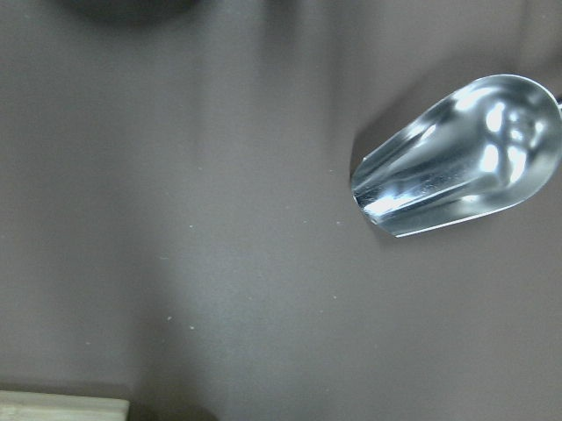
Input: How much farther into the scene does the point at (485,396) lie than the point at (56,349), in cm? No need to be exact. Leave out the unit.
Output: 7
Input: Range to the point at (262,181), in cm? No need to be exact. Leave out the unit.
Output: 31
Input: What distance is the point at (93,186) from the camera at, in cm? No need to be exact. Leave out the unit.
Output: 29
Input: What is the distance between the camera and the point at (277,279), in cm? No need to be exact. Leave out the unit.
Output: 33
